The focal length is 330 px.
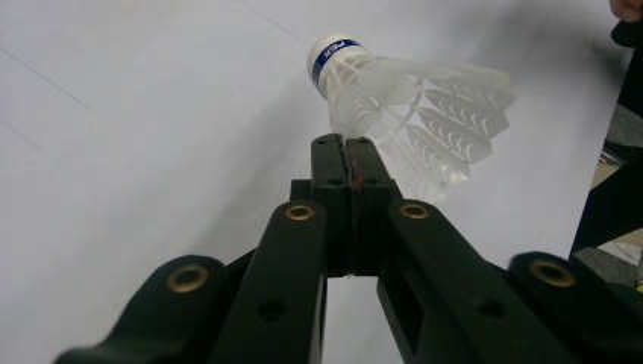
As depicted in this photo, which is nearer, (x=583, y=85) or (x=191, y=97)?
(x=191, y=97)

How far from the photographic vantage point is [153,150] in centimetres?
17.5

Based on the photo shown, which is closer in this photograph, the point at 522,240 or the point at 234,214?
the point at 234,214

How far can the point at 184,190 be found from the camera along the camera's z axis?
6.72 inches

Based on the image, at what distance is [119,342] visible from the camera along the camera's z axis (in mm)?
47

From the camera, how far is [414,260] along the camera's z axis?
0.06 metres

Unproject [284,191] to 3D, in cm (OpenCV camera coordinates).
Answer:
(-2.0, 0.6, 18.0)

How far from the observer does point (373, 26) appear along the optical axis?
9.31 inches

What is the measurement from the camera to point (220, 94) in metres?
0.20

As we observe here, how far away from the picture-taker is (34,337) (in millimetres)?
137

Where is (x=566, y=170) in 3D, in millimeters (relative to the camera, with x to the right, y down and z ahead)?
(166, -7, 219)

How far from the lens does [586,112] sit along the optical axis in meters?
0.24

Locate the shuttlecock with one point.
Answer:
(410, 97)

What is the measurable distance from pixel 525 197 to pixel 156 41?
0.25 m

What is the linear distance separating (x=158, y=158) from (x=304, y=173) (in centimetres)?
7.8

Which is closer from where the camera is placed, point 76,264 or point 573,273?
point 573,273

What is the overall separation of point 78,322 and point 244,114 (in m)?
0.13

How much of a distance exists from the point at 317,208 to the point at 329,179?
12 millimetres
